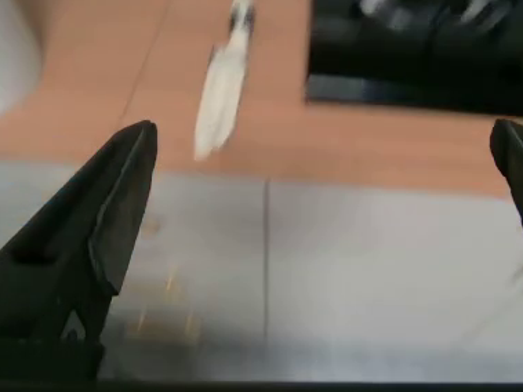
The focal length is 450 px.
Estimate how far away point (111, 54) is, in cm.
53.0
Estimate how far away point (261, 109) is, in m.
0.496
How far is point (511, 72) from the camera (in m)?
0.555
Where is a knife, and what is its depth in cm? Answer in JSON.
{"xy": [222, 95], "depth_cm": 48.7}
